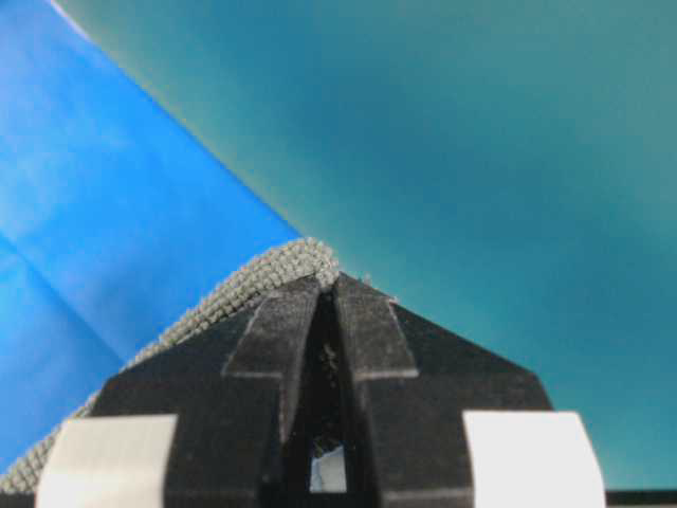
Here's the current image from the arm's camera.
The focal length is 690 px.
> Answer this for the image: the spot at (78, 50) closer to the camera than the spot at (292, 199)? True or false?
false
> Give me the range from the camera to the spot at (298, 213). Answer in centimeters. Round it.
48
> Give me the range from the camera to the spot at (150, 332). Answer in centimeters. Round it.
44
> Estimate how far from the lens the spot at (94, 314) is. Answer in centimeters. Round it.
45
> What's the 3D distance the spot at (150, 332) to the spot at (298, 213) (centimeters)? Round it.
13
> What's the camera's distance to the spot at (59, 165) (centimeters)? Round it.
50
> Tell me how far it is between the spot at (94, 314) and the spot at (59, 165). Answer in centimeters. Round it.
12
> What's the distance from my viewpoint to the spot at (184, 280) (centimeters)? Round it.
46
